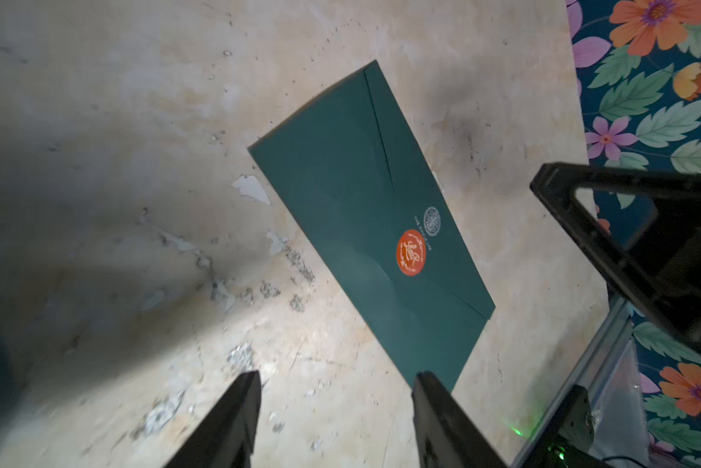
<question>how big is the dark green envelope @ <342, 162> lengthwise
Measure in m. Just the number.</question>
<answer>0.219</answer>
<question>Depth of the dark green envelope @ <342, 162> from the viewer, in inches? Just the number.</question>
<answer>7.1</answer>
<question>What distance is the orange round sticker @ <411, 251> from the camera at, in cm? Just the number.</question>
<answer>21.0</answer>
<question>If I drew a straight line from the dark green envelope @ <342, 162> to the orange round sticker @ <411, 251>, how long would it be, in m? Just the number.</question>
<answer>0.079</answer>
